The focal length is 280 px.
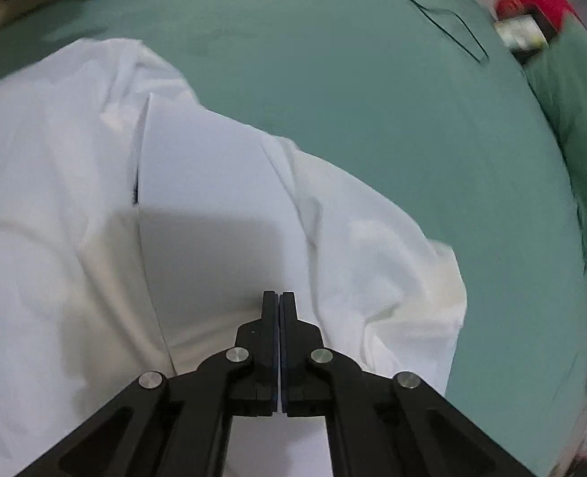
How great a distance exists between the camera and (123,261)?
111 millimetres

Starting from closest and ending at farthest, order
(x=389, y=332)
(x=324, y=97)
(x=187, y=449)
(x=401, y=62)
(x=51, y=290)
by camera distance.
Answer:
(x=187, y=449) → (x=51, y=290) → (x=389, y=332) → (x=324, y=97) → (x=401, y=62)

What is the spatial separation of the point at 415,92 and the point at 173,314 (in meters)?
0.23

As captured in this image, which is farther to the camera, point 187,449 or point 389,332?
point 389,332

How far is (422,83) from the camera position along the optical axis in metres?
0.20

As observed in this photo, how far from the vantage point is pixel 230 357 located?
72 millimetres

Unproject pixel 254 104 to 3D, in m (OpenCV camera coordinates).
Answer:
(-0.022, -0.075, 0.142)

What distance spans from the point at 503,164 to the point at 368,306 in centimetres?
22.7

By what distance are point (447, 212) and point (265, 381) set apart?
167 mm

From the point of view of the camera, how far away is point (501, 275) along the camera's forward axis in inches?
7.32

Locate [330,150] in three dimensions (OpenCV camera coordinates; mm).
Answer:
(21, -50, 151)

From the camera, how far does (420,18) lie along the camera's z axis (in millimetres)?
242

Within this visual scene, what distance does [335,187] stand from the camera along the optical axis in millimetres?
141

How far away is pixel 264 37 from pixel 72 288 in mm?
195

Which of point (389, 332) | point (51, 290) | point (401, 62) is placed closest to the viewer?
point (51, 290)

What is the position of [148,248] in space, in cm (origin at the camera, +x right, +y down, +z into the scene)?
(-6.6, 0.5, 11.5)

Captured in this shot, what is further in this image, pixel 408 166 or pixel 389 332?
pixel 408 166

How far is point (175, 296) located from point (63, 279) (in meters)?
0.06

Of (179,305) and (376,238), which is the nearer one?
(179,305)

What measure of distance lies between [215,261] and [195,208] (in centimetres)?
2.6

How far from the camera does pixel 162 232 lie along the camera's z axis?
11.7 cm

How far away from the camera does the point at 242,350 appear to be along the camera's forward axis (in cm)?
7.5

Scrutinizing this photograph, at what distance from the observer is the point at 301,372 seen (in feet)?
0.23
